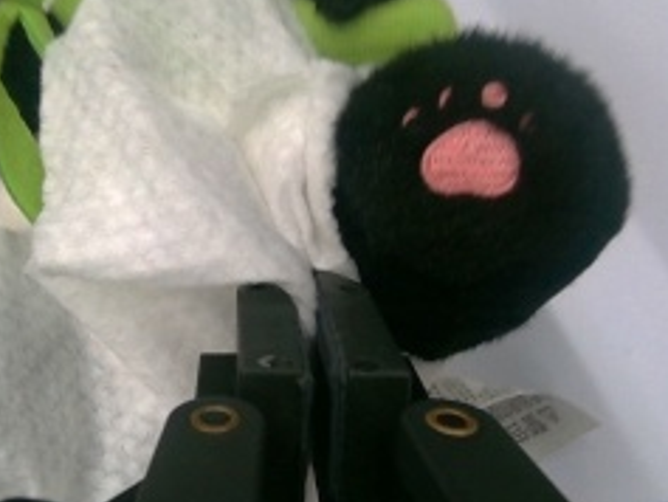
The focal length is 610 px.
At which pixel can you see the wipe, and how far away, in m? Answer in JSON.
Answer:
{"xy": [159, 173], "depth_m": 0.094}

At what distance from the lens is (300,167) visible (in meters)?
0.111

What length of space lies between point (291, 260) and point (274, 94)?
0.036 m

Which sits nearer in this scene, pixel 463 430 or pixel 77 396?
pixel 463 430

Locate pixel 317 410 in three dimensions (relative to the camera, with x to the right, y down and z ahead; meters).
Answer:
(-0.003, 0.023, 0.087)

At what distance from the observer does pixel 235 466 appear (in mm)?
61

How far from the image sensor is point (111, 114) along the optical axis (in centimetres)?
9.9

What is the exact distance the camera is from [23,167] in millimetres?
122

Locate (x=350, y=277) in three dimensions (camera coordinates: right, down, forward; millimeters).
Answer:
(3, 5, 111)

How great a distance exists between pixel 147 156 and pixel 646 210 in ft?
0.627

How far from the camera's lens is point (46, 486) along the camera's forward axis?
3.90 inches

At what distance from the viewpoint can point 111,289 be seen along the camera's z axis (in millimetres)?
100

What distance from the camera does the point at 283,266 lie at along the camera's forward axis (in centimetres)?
10.2

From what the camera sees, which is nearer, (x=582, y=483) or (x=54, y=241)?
(x=54, y=241)

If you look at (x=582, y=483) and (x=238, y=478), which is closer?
(x=238, y=478)

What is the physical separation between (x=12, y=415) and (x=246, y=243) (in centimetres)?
5.0

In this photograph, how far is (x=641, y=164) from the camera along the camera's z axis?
237mm
